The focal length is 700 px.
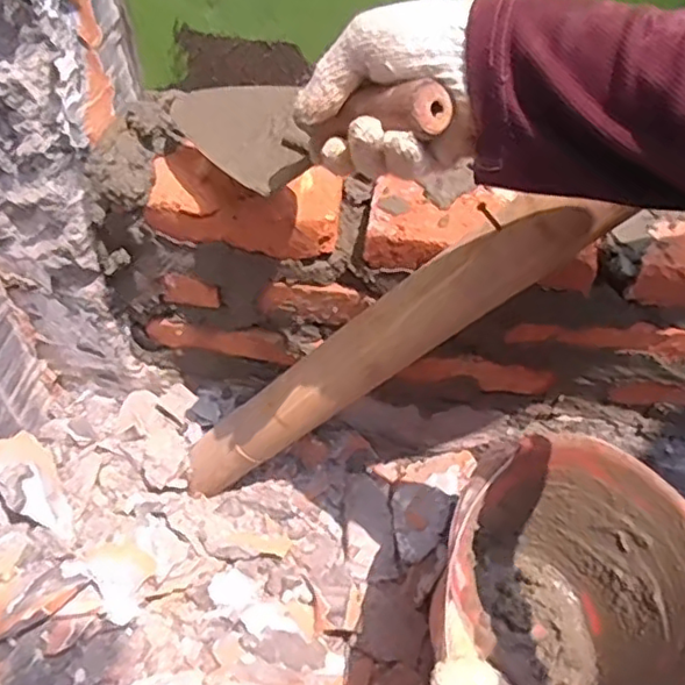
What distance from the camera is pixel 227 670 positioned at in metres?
0.651

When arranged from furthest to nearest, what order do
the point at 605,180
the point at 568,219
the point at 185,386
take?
1. the point at 185,386
2. the point at 568,219
3. the point at 605,180

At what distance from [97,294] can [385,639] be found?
16.46 inches

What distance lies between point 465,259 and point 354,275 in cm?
15.1

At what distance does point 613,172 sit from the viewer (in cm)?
34.8

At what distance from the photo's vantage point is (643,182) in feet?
1.132

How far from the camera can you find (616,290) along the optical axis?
59.9cm

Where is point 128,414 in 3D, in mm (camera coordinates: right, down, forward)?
(-228, 76, 760)

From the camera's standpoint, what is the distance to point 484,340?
0.664m

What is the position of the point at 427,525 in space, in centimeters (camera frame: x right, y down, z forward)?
(8.8, 18.7, 72.8)

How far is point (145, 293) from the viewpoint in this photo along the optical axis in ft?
2.224

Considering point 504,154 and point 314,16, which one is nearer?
point 504,154

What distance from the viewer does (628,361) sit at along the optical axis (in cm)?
66.1

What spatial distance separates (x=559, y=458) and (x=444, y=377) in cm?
13.9

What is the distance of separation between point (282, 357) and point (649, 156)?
17.89 inches

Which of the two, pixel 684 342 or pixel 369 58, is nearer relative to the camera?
pixel 369 58

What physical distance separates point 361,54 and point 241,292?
0.330m

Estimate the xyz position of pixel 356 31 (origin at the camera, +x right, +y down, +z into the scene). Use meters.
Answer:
(0.007, -0.164, 0.359)

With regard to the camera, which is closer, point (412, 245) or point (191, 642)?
point (412, 245)

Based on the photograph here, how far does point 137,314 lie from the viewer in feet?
2.316

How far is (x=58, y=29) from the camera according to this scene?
1.692 ft

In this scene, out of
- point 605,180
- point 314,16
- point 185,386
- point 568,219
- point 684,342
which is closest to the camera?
point 605,180

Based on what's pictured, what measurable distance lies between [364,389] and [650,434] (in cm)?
34.9
